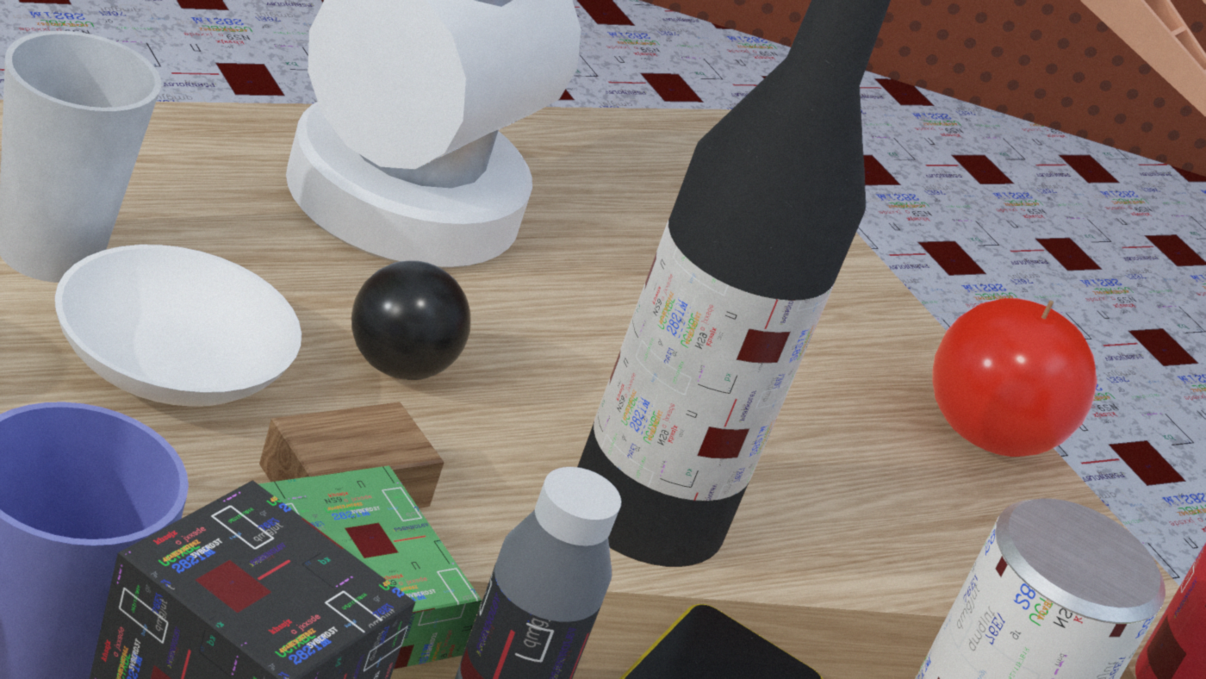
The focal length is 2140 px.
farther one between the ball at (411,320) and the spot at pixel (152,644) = ball at (411,320)
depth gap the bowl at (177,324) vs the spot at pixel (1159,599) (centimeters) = 13.4
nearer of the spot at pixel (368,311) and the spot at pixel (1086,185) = spot at pixel (368,311)
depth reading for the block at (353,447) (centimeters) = 92.2
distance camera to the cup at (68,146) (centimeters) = 95.2
